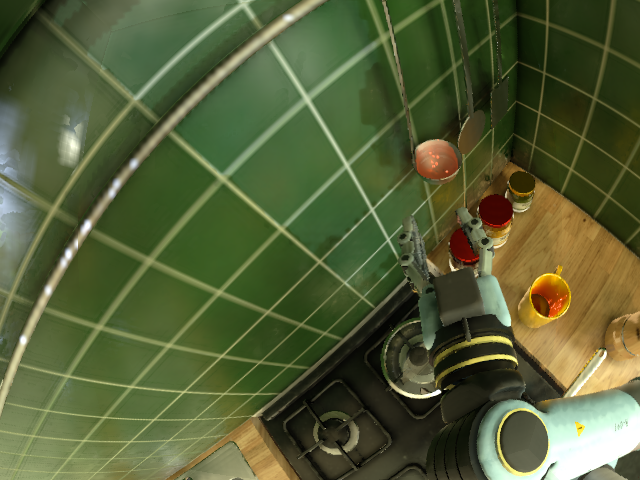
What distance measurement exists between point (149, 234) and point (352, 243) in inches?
11.91

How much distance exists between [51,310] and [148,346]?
14.4 centimetres

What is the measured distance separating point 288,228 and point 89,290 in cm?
23.7

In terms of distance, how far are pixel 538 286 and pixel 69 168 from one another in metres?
0.742

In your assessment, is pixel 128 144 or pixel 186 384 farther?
pixel 186 384

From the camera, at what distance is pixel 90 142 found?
0.579ft

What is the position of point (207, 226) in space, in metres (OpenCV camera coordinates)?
(-0.112, -0.013, 0.294)

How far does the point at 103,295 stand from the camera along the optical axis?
25.8 cm

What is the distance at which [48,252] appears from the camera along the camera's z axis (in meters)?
0.195

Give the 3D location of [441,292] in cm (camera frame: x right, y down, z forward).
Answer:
(8.6, 3.7, 20.4)

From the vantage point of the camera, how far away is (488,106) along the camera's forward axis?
0.478 meters

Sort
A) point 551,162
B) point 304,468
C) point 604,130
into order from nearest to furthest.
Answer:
point 604,130 → point 551,162 → point 304,468

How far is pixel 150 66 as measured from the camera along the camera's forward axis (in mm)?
173

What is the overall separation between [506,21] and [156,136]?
54.4 cm

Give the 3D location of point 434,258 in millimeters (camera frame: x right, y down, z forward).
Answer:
(277, 45, 710)

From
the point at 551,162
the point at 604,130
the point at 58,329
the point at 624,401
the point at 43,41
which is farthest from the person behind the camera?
the point at 551,162

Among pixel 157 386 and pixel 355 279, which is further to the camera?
pixel 355 279

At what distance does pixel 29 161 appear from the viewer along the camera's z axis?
149 millimetres

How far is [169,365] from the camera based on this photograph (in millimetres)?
389

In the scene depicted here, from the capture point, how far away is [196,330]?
379 millimetres

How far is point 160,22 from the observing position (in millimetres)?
156

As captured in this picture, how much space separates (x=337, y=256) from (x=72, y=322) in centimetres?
37.4

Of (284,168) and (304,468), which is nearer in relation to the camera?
(284,168)
